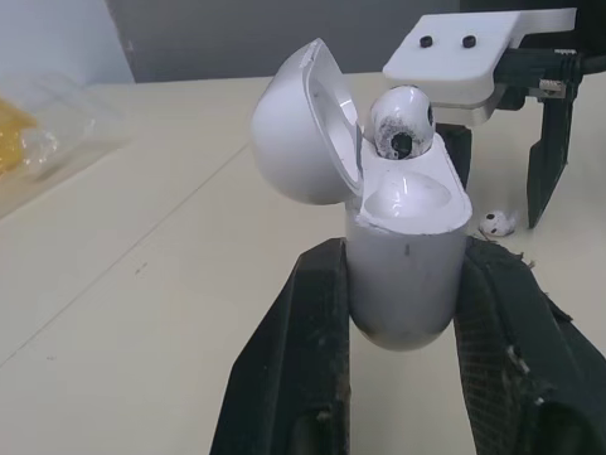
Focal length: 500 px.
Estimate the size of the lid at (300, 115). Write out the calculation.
Actual size ≈ 2.5 cm
Edges: (287, 59), (321, 203)
Apparent size = √((321 - 287)² + (203 - 59)²) = 148 px
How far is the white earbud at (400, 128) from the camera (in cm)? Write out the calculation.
Actual size ≈ 1.3 cm
Edges: (400, 87), (400, 159)
Apparent size = 159 - 87 = 72 px
Depth = focal length × actual size / apparent size = 500 × 1.3 / 72 = 9.0 cm
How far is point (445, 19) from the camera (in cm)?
20.9
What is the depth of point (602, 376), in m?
0.062
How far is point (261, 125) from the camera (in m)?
0.075
